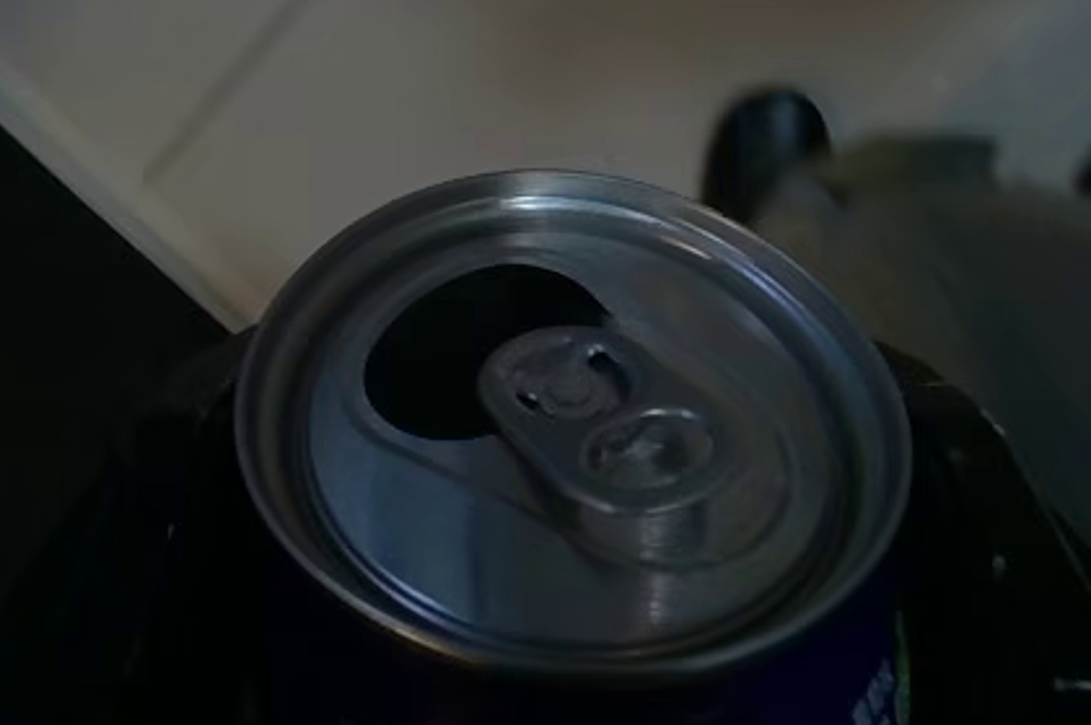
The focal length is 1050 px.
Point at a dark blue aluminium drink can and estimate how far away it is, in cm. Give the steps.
Position in the image: (574, 454)
Edge pixels: (268, 526), (897, 526)
Span in the image = 897 - 268 = 629 px
Actual span: about 4.3 cm
Distance = focal length * actual span / span in the image = 1050 * 4.3 / 629 = 7.2 cm
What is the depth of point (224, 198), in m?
0.642
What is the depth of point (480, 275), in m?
0.090
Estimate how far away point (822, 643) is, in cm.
6.7
